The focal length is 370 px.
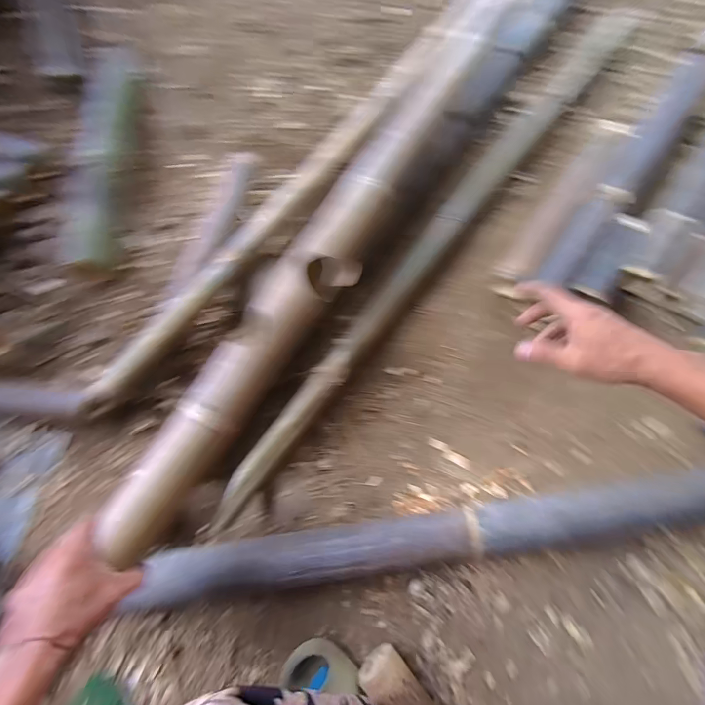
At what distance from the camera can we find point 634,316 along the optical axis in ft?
2.31

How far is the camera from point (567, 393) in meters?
0.68

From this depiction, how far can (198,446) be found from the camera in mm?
471

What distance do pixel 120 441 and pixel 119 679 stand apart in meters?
0.35

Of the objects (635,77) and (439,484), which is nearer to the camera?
(439,484)

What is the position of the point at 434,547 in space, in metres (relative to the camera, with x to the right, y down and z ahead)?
(0.119, 0.283, 0.530)

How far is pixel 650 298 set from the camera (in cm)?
68.8

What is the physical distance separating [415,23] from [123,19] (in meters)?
0.69

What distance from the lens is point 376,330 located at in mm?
660

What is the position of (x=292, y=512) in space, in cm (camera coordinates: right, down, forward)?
(-9.9, 26.4, 60.1)

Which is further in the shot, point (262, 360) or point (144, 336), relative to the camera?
point (144, 336)

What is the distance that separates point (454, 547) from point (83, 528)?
0.47 metres

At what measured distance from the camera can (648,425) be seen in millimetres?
638

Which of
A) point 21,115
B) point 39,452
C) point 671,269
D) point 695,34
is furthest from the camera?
point 695,34

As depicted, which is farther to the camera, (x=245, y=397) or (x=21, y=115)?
(x=21, y=115)

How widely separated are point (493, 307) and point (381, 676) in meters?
0.60

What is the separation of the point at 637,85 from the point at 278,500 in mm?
1234

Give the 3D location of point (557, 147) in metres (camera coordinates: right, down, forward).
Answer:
(0.438, -0.438, 0.781)

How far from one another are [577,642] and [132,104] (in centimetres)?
131.3

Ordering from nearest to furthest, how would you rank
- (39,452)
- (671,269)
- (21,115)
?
1. (39,452)
2. (671,269)
3. (21,115)

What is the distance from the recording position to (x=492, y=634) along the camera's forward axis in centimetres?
55.9

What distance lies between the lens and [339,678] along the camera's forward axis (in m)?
0.52

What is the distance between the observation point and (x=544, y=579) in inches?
22.80
